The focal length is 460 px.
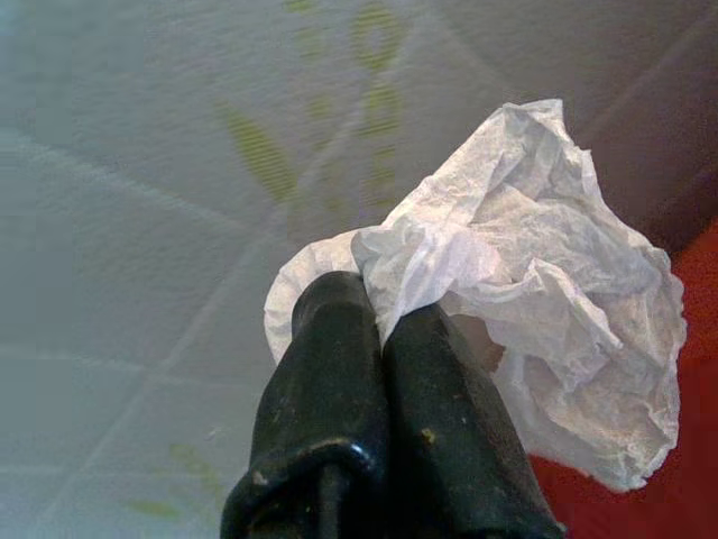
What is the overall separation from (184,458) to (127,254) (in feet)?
0.610

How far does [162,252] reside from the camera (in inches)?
7.33

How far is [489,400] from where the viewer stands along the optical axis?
0.061m

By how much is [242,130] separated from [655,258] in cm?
13.1

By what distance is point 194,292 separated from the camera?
20.6 cm

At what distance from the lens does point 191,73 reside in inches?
5.58

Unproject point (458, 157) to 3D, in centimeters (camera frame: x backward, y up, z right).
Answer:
(-10.1, 2.4, 2.3)

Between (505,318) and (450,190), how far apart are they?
0.031m

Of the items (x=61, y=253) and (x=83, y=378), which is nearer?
(x=61, y=253)

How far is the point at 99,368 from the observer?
8.70 inches

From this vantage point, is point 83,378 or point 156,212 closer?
point 156,212

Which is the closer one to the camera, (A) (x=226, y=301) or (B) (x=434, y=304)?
(B) (x=434, y=304)

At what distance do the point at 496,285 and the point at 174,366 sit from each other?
0.194m

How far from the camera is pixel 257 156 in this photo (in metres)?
0.167

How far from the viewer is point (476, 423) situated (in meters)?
0.056

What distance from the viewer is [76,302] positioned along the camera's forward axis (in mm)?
191

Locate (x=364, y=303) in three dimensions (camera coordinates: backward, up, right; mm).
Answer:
(-73, -6, 1)

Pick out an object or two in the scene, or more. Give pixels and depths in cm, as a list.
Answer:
- crumpled white tissue (539, 326): 10.0 cm
